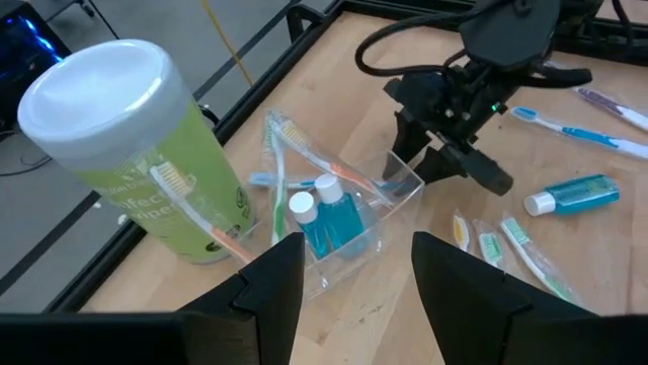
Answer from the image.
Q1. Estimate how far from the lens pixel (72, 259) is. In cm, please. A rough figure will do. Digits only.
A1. 135

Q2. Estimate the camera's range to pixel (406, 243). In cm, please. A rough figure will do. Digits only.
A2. 36

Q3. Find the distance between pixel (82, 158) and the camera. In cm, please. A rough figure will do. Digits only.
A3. 20

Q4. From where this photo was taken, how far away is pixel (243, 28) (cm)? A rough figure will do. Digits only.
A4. 217

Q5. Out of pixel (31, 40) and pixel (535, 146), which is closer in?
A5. pixel (535, 146)

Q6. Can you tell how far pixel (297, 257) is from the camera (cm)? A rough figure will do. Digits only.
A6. 9

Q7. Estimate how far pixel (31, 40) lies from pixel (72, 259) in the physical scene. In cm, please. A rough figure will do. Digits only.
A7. 129

